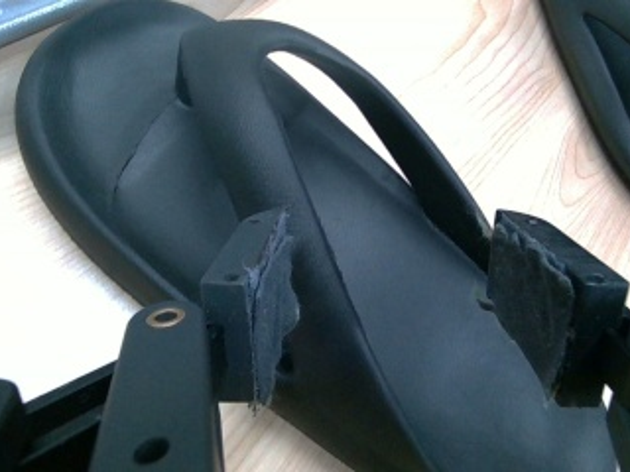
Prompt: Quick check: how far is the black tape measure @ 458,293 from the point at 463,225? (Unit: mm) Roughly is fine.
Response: I can't answer that: there isn't a black tape measure in the photo.

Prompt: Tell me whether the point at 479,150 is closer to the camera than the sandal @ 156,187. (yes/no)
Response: No

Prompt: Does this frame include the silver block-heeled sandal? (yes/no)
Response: No

